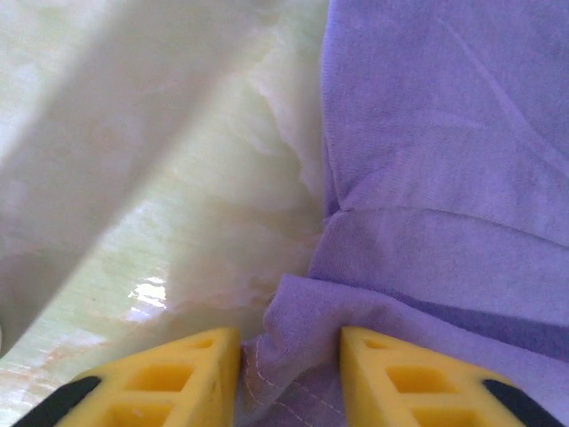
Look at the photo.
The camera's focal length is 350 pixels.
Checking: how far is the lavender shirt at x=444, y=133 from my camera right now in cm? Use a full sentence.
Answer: Seen from the camera, the lavender shirt at x=444, y=133 lies at a depth of 8.7 cm.
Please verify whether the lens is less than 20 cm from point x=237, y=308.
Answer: Yep.
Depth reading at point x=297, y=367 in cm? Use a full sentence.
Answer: The z-distance from the camera to point x=297, y=367 is 8.6 cm.
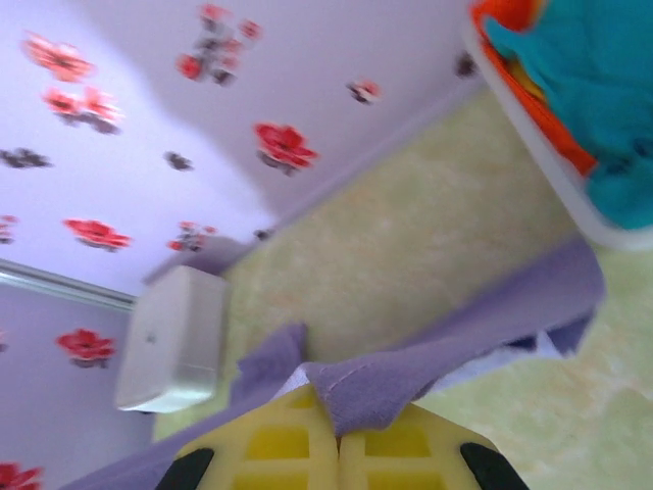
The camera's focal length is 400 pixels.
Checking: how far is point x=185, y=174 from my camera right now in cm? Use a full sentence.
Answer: Seen from the camera, point x=185, y=174 lies at a depth of 67.0 cm.
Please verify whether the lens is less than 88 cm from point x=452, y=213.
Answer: Yep.
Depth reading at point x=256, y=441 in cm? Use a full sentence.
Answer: The z-distance from the camera to point x=256, y=441 is 6.9 cm.
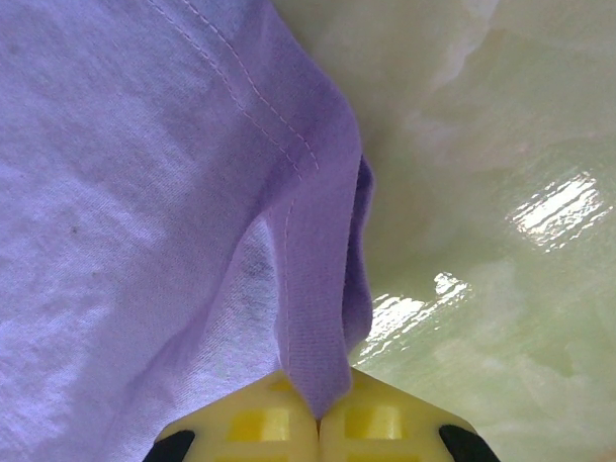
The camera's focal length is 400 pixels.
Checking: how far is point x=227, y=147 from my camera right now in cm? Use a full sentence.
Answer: Seen from the camera, point x=227, y=147 lies at a depth of 10.9 cm.
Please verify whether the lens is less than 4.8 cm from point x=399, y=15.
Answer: Nope.
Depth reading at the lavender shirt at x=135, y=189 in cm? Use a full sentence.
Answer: The z-distance from the camera to the lavender shirt at x=135, y=189 is 12.1 cm.
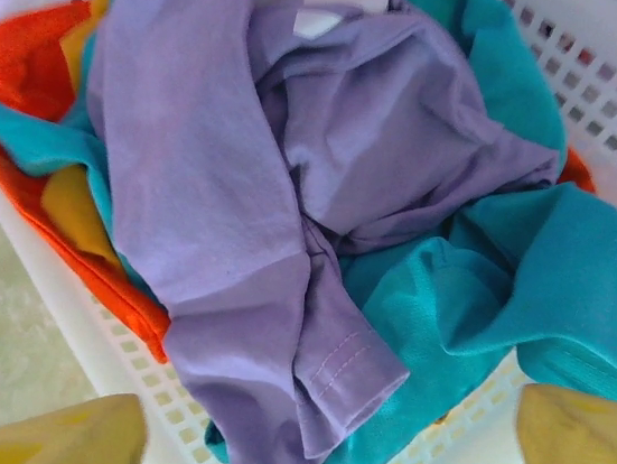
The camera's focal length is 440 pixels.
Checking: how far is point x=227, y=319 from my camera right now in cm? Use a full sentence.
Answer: Seen from the camera, point x=227, y=319 lies at a depth of 18.6 cm.
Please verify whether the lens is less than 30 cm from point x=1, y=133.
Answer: Yep.
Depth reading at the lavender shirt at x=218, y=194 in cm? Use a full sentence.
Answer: The z-distance from the camera to the lavender shirt at x=218, y=194 is 17.2 cm.
